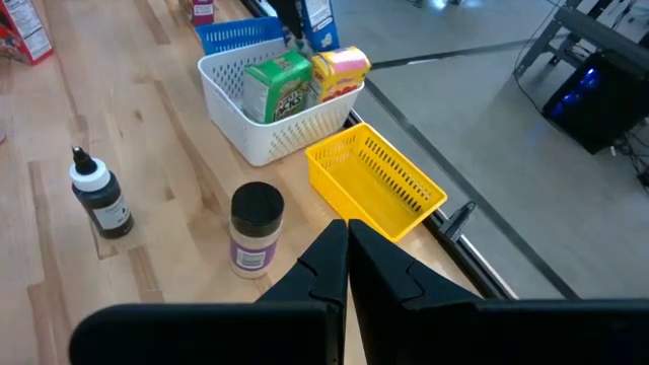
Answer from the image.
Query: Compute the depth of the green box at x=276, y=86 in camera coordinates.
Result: I'd say 0.385 meters.
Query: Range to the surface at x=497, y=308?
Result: Looks like 0.035 meters.
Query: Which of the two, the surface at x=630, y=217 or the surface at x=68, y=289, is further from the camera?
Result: The surface at x=630, y=217 is further.
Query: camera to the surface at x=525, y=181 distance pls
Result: 1.809 meters from the camera.
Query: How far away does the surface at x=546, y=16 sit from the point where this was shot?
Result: Roughly 3.450 meters from the viewpoint.
